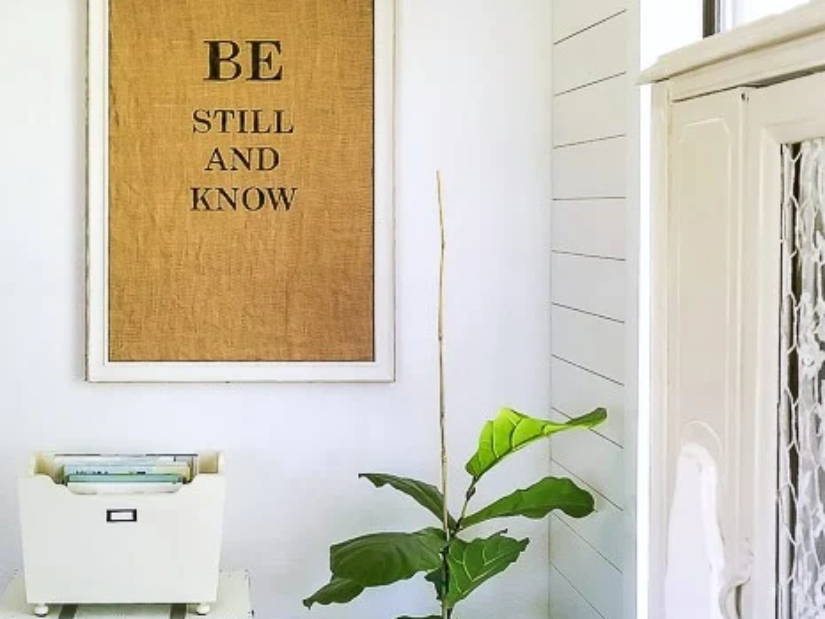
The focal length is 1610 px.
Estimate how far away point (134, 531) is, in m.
3.068
